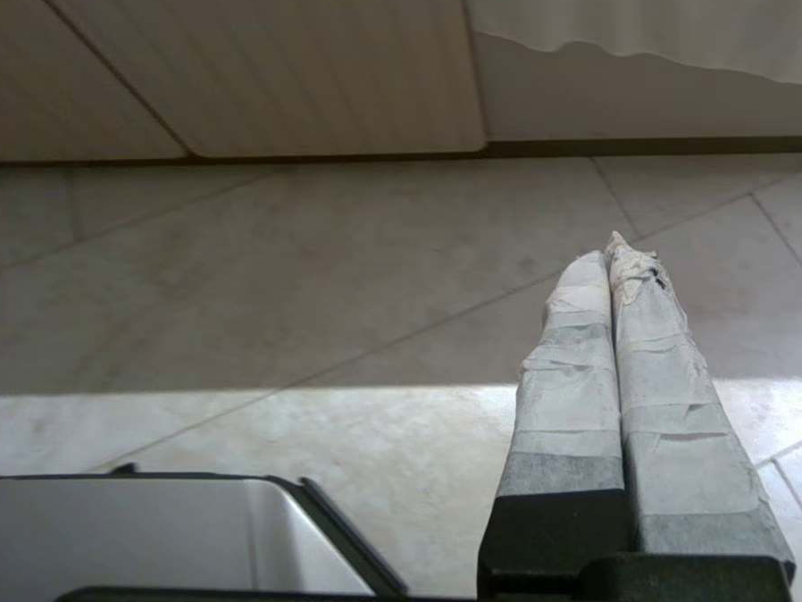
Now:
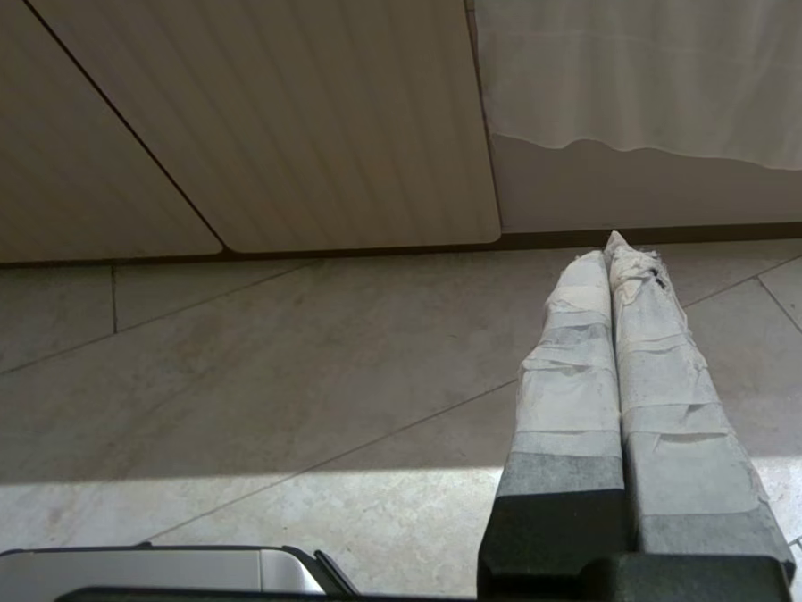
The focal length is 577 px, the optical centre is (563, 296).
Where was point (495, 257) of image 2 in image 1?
[479, 166]
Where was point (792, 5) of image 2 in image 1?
out of view
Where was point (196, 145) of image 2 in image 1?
[142, 37]
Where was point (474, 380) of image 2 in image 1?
[458, 297]
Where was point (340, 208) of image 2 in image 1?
[311, 111]
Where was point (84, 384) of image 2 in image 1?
[52, 295]
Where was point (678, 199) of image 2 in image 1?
[675, 109]
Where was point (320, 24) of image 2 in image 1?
out of view
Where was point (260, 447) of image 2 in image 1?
[241, 362]
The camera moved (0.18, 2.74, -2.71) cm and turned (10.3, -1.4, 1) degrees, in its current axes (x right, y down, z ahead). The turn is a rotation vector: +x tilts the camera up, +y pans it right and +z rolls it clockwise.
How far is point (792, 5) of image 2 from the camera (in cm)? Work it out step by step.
Same point in image 1: out of view, so can't triangulate
Estimated depth ≈ 59.7 cm
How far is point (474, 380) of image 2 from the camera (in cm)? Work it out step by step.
Same point in image 1: (458, 297)
Lens distortion: small
Corrected for the turn = (458, 297) rotated by (-10.3, 1.4, -1) degrees = (472, 403)
Shift in y = 403 − 380 = 23 px
Pixels from centre = 403 − 296 = 107 px
Depth = (focal length × move down − pixels from centre × move ahead) / shift = (577 × 2.74 − 107 × (-2.71)) / 23 = (1580.98 − (-289.97)) / 23 = 1870.95 / 23 = 81.3 cm
